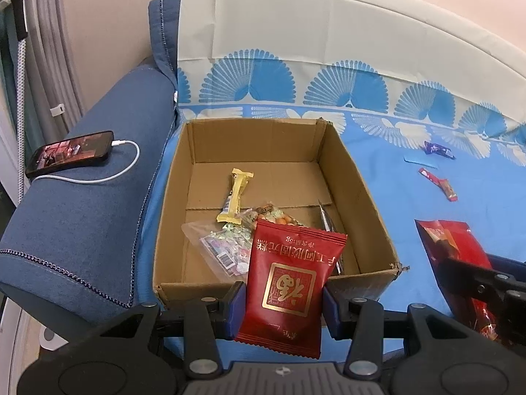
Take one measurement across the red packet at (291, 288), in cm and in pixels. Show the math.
Actual span ~ 7.3 cm
Edge pixels: (280, 352), (302, 226)
Span in the image = sqrt((302 - 280)**2 + (352 - 226)**2) = 128 px
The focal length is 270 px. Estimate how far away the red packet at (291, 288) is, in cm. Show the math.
Distance from the camera = focal length * actual span / span in the image = 270 * 7.3 / 128 = 15.4 cm
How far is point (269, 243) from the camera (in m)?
0.157
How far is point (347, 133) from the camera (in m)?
0.706
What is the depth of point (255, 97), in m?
0.714
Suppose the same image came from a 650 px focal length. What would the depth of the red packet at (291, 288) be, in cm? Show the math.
Distance from the camera = focal length * actual span / span in the image = 650 * 7.3 / 128 = 37.1 cm
